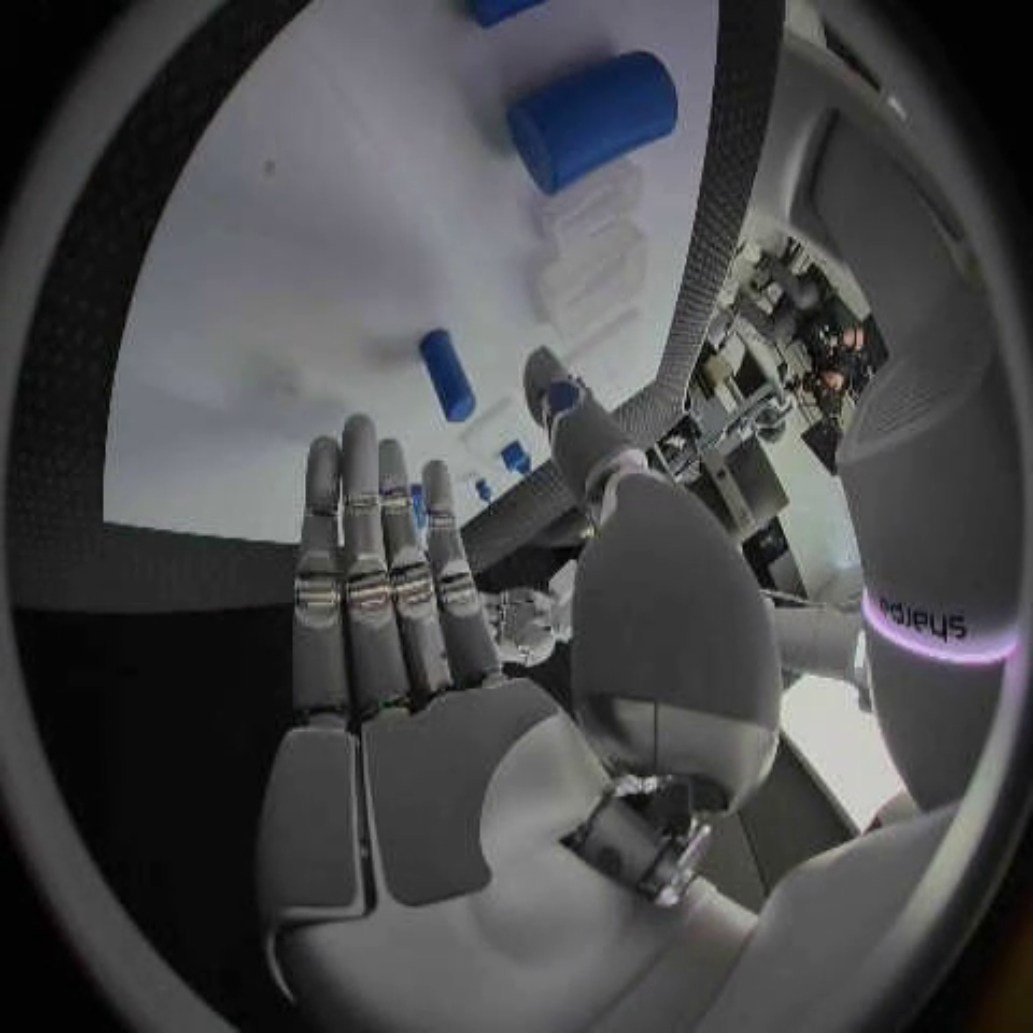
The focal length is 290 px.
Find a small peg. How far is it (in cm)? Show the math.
Position in the image: (446, 373)
Endpoints: (430, 331), (464, 419)
Apparent size = sqrt((464 - 430)^2 + (419 - 331)^2) = 94 px
Actual size ≈ 4.3 cm
Distance from the camera = focal length * actual size / apparent size = 290 * 4.3 / 94 = 13.3 cm
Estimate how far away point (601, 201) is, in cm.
11.4
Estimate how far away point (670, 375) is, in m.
0.371
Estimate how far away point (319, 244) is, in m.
0.075
